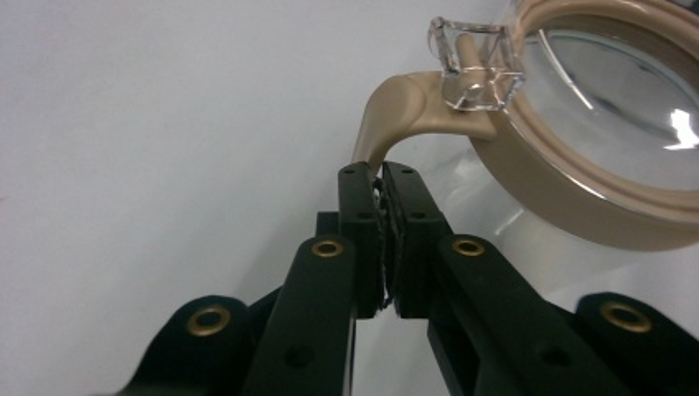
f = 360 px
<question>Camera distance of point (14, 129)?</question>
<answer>Along the camera's viewing axis, point (14, 129) is 0.176 meters out.</answer>
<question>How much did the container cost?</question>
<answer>The photo can't tell me that.</answer>
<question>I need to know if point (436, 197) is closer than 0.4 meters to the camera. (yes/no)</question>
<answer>yes</answer>
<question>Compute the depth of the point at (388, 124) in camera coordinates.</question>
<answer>Seen from the camera, the point at (388, 124) lies at a depth of 0.108 meters.</answer>
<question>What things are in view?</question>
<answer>A black gripper with brass-coloured rings at its joints, and a clear container with a tan rim, a curved tan arm and a clear plastic piece.</answer>
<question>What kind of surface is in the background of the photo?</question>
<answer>It is a plain, smooth, whitish-grey surface.</answer>
